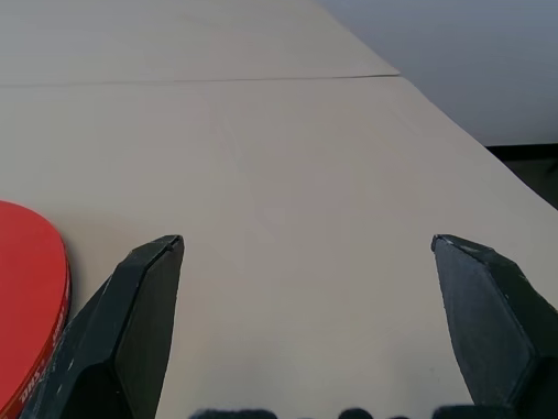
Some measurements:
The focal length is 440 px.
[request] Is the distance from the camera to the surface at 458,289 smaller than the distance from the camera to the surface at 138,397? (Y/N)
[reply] N
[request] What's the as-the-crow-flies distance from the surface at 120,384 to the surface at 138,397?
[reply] Roughly 0.009m
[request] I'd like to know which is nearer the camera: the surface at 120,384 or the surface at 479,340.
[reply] The surface at 120,384
